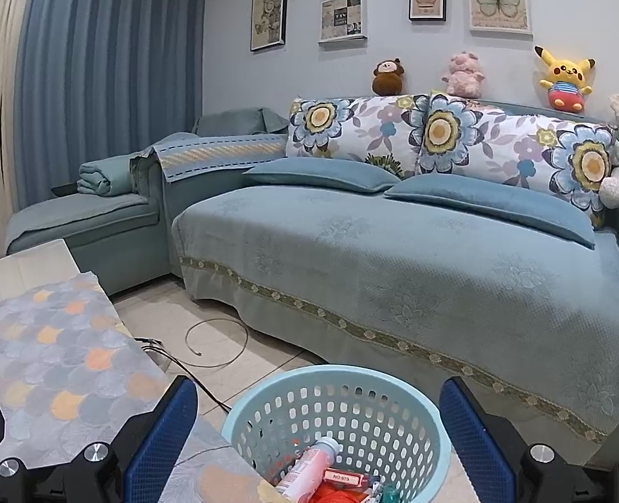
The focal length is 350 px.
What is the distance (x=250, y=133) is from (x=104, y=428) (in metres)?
1.978

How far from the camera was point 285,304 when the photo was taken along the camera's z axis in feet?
3.261

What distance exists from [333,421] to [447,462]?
225 mm

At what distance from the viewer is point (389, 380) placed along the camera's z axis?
1.476ft

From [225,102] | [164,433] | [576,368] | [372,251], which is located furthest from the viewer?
[225,102]

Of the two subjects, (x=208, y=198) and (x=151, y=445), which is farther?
(x=208, y=198)

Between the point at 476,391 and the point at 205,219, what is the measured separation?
100.0cm

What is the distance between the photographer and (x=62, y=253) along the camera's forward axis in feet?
2.836

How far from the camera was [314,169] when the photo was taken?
1.332 metres

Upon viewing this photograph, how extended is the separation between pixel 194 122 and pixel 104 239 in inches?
64.48

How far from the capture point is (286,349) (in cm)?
108.7

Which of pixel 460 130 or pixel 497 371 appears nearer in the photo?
pixel 497 371

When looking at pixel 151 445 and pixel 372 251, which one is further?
pixel 372 251

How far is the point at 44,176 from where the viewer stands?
1775mm

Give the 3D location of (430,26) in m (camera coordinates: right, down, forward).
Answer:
(0.555, -1.096, 1.326)

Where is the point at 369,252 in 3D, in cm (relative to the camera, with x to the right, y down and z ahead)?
(13.6, 0.1, 77.7)

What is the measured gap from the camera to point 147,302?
1.402 metres

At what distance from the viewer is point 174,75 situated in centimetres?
233.3

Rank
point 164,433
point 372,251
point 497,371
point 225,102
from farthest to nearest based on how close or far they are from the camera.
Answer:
point 225,102, point 372,251, point 497,371, point 164,433

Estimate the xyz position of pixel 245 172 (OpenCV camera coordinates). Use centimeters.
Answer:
(-28.4, -35.4, 149.6)

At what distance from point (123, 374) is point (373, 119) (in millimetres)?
1290

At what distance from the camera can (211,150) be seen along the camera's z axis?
1413mm

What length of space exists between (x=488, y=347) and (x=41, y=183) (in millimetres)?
2532
